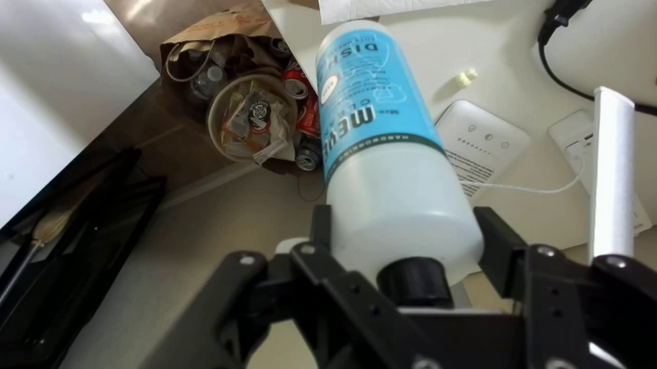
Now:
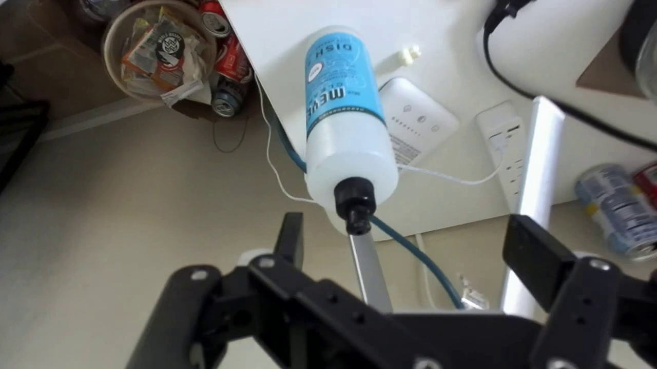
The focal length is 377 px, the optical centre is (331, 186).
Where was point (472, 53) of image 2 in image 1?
[531, 67]
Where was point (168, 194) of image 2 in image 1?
[261, 245]
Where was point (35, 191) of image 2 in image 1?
[154, 252]
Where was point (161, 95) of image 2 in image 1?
[253, 155]
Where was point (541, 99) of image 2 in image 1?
[602, 89]
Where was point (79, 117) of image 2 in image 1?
[189, 186]
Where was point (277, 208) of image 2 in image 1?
hidden
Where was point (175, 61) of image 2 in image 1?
[264, 125]
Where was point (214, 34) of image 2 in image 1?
[295, 97]
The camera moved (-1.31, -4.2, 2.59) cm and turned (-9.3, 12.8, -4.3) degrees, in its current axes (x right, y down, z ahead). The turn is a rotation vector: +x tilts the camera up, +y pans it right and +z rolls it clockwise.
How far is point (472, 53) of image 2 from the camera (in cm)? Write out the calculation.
Same point in image 1: (531, 67)
Lens distortion: small
Corrected for the turn = (531, 67) rotated by (9.3, -12.8, 4.3) degrees = (452, 22)
Shift in y = 22 - 53 = -31 px
Pixels from centre = 22 - 186 = -164 px
Depth = (focal length * move down - pixels from centre * move ahead) / shift = (377 * (-4.2) - (-164) * 2.59) / (-31) = (-1583.4 - (-424.76)) / (-31) = -1158.64 / (-31) = 37.4 cm
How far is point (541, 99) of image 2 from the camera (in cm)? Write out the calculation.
Same point in image 1: (602, 89)
Lens distortion: small
Corrected for the turn = (602, 89) rotated by (9.3, -12.8, 4.3) degrees = (508, 54)
Shift in y = 54 - 99 = -45 px
Pixels from centre = 54 - 186 = -132 px
Depth = (focal length * move down - pixels from centre * move ahead) / shift = (377 * (-4.2) - (-132) * 2.59) / (-45) = (-1583.4 - (-341.88)) / (-45) = -1241.52 / (-45) = 27.6 cm
